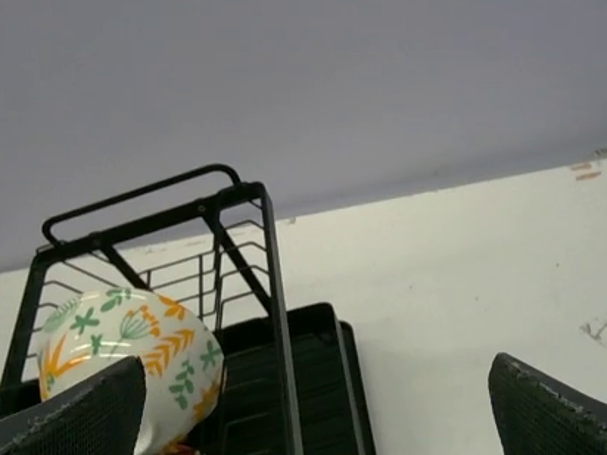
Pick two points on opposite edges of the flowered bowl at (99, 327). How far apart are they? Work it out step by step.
Physical span ≈ 10.9 cm
Opposite edges: (51, 314), (208, 413)
Apparent span = √((208 - 51)² + (413 - 314)²) = 186 px
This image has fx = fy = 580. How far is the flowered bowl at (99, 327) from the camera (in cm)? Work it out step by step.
Distance = focal length × physical span / apparent span = 580 × 10.9 / 186 = 34.0 cm
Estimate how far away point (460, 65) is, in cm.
68.0
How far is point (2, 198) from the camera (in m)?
0.84
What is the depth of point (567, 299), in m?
0.64
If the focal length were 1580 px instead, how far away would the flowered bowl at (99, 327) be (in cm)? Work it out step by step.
Distance = focal length × physical span / apparent span = 1580 × 10.9 / 186 = 92.6 cm
